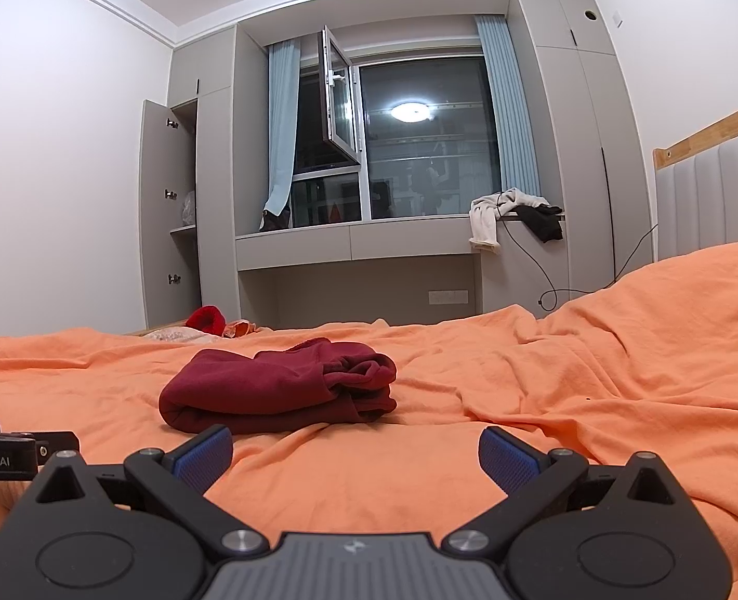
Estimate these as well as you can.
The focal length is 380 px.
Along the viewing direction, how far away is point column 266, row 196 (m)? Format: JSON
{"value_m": 2.517}
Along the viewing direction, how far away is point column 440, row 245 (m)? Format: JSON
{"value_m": 1.936}
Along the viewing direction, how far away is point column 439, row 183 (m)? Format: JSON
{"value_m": 2.735}
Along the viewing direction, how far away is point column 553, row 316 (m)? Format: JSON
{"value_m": 0.742}
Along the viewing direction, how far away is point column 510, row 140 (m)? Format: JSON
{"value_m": 2.213}
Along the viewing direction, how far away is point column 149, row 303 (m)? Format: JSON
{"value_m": 2.099}
